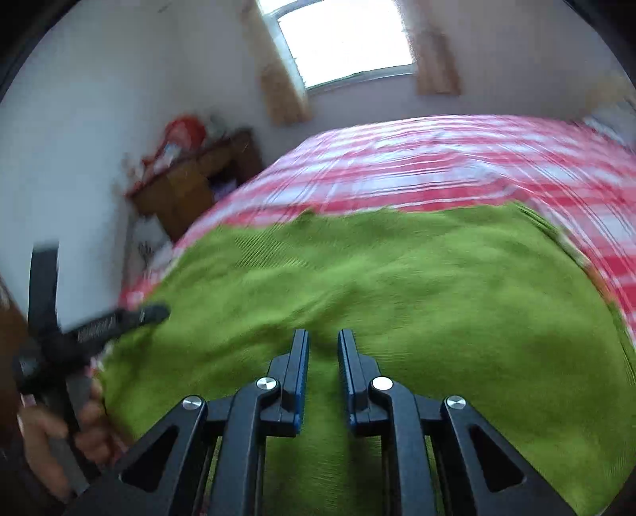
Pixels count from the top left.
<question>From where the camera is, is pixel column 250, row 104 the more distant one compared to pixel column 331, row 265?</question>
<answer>yes</answer>
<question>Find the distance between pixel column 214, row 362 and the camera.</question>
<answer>138 mm.</answer>
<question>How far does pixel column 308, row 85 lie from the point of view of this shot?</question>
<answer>The camera is 1646 mm from pixel column 308, row 85.</answer>
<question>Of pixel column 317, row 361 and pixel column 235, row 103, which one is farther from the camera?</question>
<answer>Pixel column 235, row 103 is further.</answer>
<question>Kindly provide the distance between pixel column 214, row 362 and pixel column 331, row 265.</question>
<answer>That's roughly 114 mm.</answer>
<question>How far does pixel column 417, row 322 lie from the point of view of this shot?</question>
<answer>120 mm or so.</answer>
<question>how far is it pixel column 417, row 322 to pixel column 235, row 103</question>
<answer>About 2465 mm.</answer>
